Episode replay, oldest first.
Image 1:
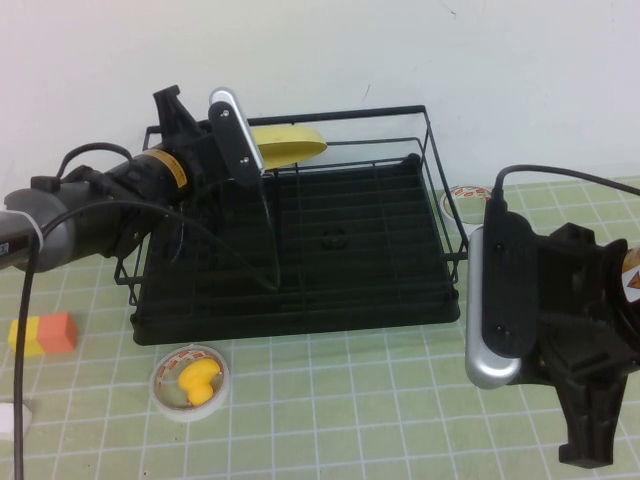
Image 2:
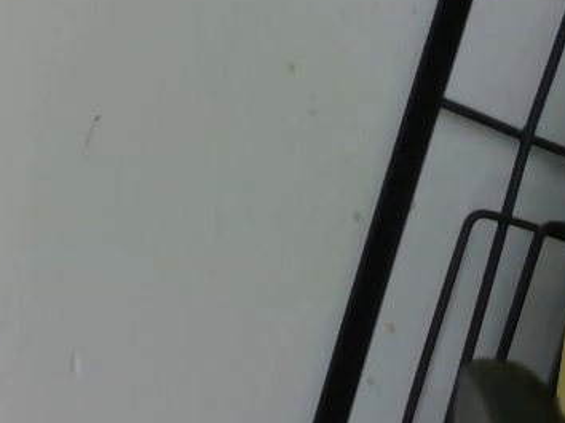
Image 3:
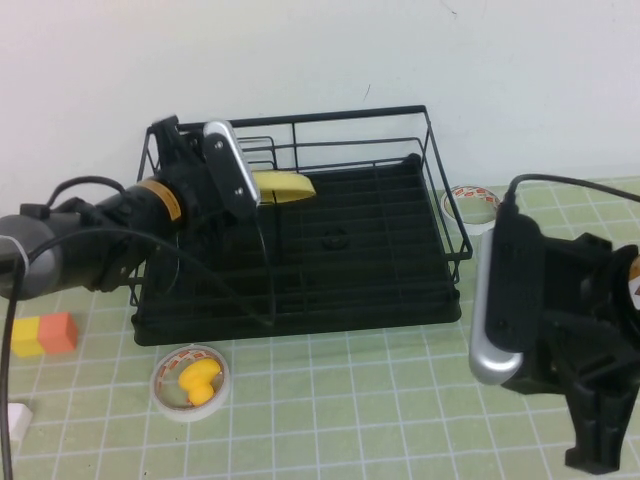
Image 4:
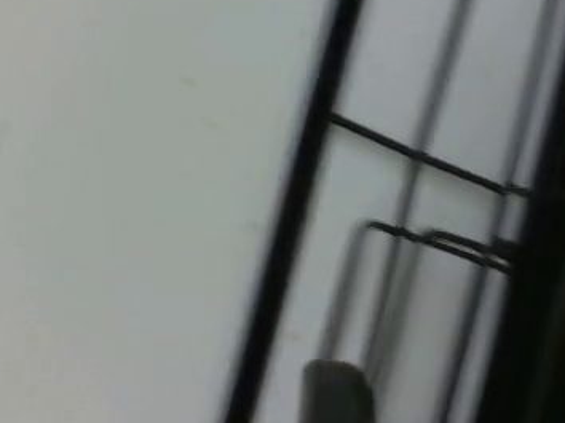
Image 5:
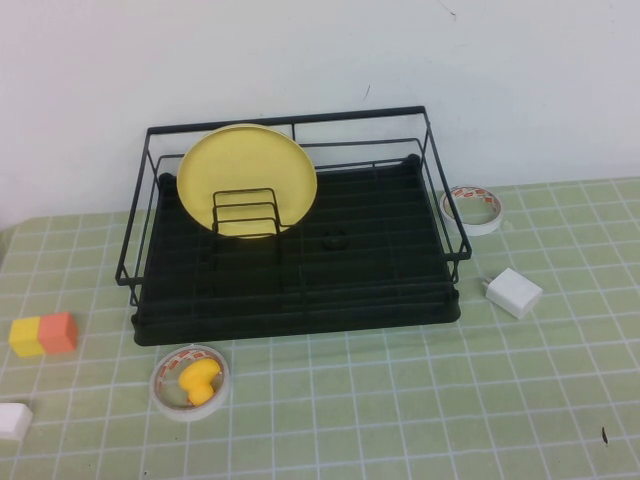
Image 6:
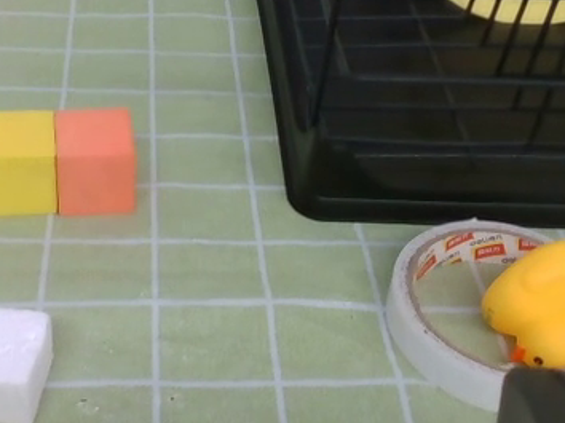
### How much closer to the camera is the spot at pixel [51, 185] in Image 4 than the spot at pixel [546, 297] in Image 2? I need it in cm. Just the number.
9.0

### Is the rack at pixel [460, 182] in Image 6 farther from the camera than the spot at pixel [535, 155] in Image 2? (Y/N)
Y.

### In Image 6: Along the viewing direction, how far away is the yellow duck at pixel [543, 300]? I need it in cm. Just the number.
41.1

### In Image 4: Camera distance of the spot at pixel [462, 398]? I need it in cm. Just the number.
45.3

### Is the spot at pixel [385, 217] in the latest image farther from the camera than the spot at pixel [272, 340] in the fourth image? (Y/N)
Y.

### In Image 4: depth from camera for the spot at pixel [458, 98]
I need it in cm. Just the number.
44.4

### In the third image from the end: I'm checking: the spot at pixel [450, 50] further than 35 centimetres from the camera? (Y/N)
Y.

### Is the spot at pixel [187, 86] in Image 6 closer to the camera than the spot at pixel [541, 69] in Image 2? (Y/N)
N.

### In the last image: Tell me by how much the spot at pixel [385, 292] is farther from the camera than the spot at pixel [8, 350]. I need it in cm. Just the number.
8.3

